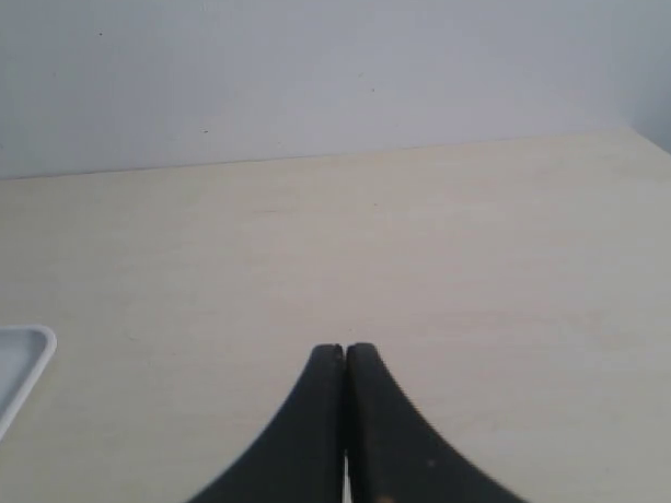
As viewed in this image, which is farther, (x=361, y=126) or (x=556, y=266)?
(x=361, y=126)

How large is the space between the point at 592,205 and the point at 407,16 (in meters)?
0.282

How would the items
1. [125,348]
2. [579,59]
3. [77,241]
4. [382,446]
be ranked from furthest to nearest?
[579,59]
[77,241]
[125,348]
[382,446]

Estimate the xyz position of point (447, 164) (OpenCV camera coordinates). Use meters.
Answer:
(0.134, -0.105, 0.645)

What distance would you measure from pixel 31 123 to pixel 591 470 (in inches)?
26.29

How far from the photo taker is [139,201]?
0.602 metres

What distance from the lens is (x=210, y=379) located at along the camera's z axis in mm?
378

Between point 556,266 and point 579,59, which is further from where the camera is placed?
point 579,59

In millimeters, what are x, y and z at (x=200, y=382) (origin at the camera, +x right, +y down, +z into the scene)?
(-92, 90, 376)

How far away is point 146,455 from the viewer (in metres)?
0.330

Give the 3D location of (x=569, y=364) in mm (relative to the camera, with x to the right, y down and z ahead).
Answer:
(160, 77, 374)

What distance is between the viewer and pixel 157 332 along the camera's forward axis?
420mm

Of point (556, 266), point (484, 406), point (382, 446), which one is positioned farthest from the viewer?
point (556, 266)

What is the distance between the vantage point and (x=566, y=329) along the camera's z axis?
0.402m

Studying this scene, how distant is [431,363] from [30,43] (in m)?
0.548

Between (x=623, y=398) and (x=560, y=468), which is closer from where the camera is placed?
(x=560, y=468)

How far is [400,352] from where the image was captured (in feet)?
1.280

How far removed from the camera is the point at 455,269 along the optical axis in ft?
1.541

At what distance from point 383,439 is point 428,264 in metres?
0.405

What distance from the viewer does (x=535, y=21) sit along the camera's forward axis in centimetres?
60.0

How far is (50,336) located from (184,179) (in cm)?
27.5

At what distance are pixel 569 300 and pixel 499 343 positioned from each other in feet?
0.264

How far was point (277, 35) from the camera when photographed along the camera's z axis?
23.42 inches
